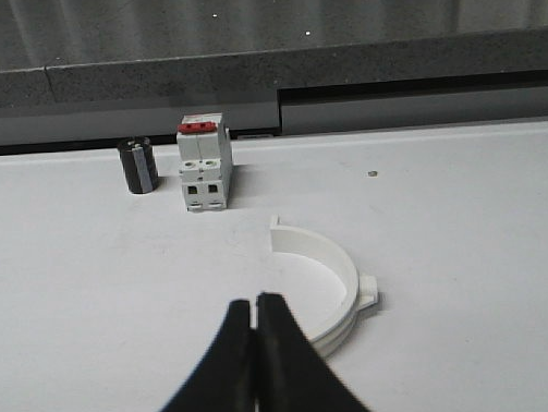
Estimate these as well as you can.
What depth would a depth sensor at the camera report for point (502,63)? 51.0cm or so.
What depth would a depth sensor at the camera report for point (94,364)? 33.0cm or so.
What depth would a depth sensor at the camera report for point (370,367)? 31.2cm or so.
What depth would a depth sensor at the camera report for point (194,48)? 54.1cm or so.
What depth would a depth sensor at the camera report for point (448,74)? 51.8cm or so.
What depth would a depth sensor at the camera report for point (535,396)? 28.8cm or so.
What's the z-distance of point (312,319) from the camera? 34.7cm.
